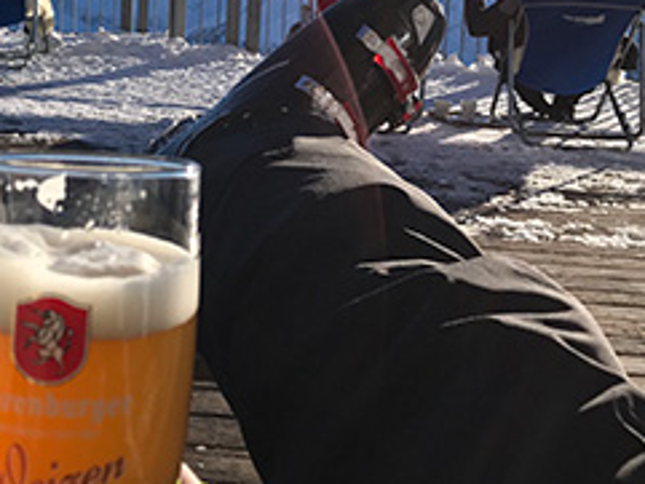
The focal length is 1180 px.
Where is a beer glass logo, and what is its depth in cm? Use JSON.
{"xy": [49, 340], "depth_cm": 37.9}
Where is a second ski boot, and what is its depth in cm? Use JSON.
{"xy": [338, 68], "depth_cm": 107.3}
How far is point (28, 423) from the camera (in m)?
0.379
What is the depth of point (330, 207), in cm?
64.2
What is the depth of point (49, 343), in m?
0.379
